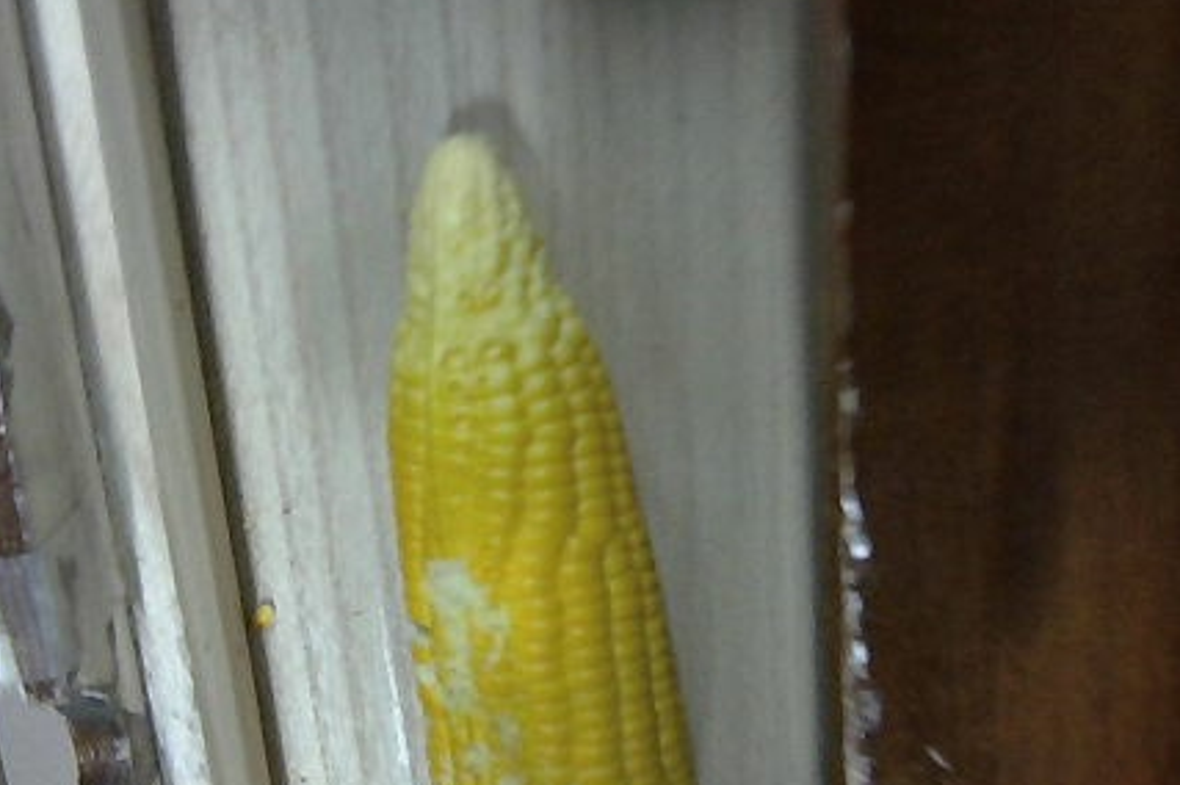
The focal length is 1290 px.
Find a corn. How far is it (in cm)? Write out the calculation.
Location: (559, 758)
Endpoints: (422, 628), (655, 585)
Size in pixels = √((655 - 422)² + (628 - 585)²) = 237 px
Physical size ≈ 4.5 cm
Distance = focal length · physical size / size in pixels = 1290 · 4.5 / 237 = 24.5 cm
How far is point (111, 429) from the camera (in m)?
0.227
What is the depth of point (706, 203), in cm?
25.8
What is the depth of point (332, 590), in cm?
27.8
